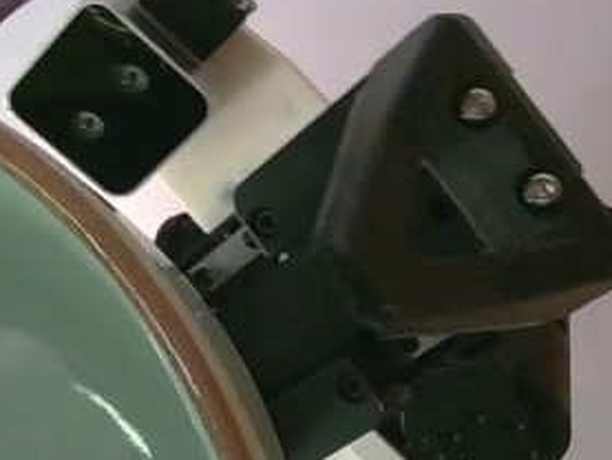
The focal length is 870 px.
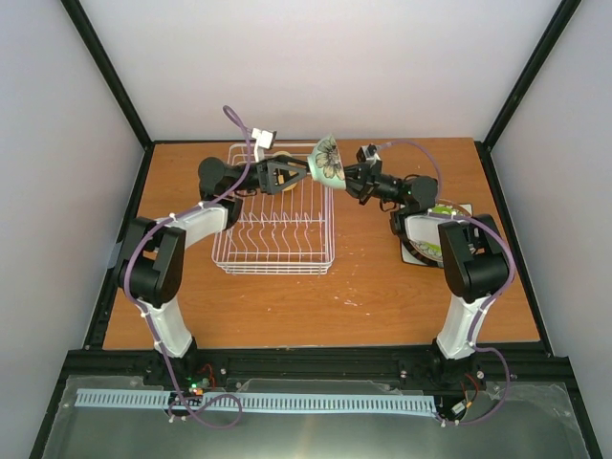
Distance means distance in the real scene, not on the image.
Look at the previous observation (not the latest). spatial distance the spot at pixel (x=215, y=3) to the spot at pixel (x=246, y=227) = 2in
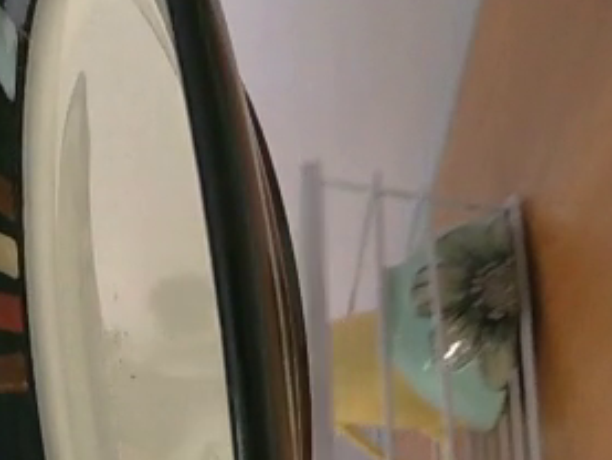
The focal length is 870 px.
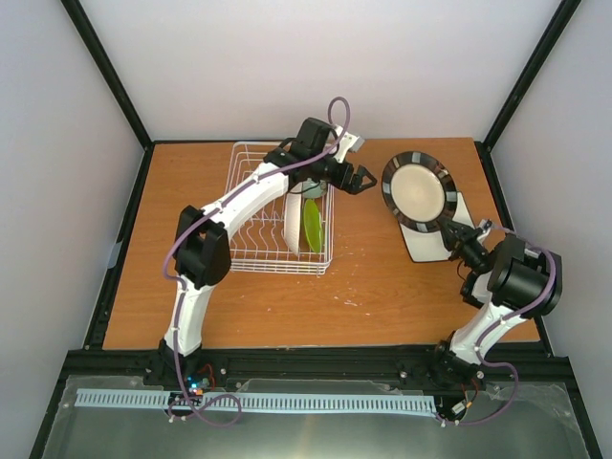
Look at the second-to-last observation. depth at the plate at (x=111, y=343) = 6in
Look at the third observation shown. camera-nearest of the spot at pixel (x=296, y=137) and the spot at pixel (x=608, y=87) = the spot at pixel (x=608, y=87)
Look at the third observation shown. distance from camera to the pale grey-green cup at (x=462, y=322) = 17in
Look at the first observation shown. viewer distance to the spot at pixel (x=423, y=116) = 6in
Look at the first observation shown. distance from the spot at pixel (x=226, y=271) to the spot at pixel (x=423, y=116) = 4in
